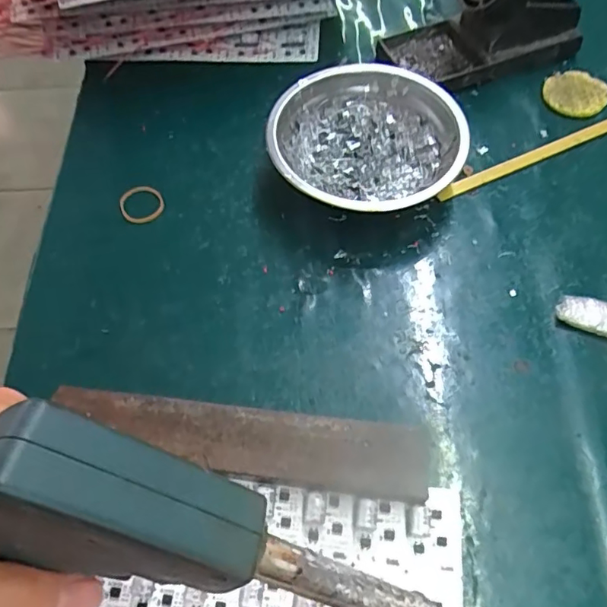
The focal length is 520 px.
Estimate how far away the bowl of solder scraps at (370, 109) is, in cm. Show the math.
Endpoints: (265, 137), (470, 137)
Real span ≈ 13.7 cm
Span in the image = 470 − 265 = 205 px
Depth = focal length × real span / span in the image = 520 × 13.7 / 205 = 34.8 cm
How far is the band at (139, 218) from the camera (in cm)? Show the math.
Endpoints: (119, 204), (164, 204)
Real span ≈ 3.2 cm
Span in the image = 164 − 119 = 45 px
Depth = focal length × real span / span in the image = 520 × 3.2 / 45 = 37.0 cm
